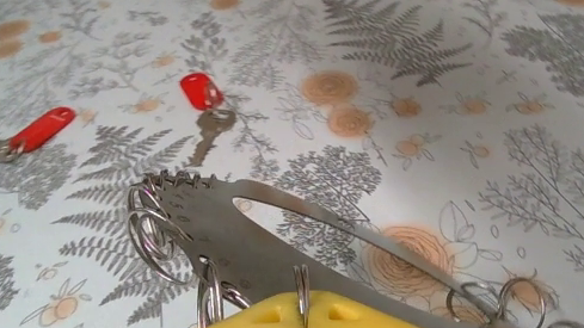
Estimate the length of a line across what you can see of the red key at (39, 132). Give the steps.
Real size ≈ 4.7 cm
Edges: (15, 150), (71, 109)
Size in the image = √((71 − 15)² + (150 − 109)²) = 69 px
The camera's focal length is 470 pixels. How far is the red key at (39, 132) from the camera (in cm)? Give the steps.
Depth = focal length × real size ÷ size in the image = 470 × 4.7 ÷ 69 = 32.0 cm
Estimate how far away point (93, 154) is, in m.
0.302
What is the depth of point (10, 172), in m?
0.296
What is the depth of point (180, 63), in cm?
37.5
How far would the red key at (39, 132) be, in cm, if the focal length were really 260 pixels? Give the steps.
Depth = focal length × real size ÷ size in the image = 260 × 4.7 ÷ 69 = 17.7 cm
